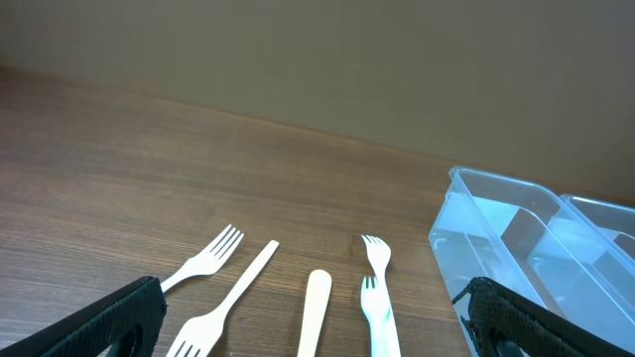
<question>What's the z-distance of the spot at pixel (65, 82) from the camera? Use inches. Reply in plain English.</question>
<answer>About 21.4 in.</answer>
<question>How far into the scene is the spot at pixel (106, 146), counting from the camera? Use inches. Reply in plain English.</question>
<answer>Around 16.5 in.</answer>
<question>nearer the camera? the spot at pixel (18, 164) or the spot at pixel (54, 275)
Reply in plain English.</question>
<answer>The spot at pixel (54, 275) is nearer.</answer>
